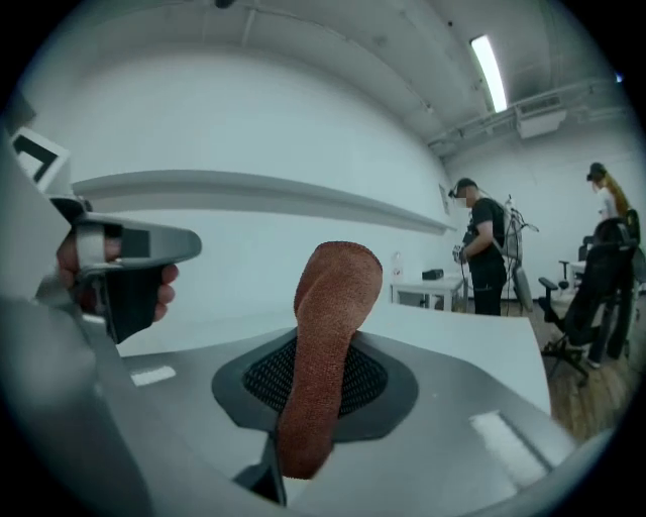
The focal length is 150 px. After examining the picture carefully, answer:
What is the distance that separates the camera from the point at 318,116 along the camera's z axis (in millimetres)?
960

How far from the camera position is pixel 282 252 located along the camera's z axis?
89.7 cm

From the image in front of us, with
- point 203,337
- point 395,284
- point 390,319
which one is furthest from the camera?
point 395,284

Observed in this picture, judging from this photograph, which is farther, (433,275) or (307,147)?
(433,275)

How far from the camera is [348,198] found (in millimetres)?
1114

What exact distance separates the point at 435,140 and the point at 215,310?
12.613ft

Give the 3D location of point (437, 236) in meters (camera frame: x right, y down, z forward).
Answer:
(1.900, -0.308, 2.173)

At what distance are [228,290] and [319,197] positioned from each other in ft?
2.76

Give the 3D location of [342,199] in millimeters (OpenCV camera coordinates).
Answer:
(152, -430, 1126)

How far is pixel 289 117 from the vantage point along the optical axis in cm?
83.2

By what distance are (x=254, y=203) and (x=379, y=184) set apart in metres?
1.01

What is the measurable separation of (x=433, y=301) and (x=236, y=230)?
245.4 cm

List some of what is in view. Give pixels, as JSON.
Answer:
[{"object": "cloth", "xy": [328, 343]}]

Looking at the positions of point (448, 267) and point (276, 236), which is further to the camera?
point (448, 267)

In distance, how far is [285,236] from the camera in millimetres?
917

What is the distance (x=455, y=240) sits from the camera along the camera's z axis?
2756mm

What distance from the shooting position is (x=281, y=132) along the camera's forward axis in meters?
0.80

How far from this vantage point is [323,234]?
105.9 cm
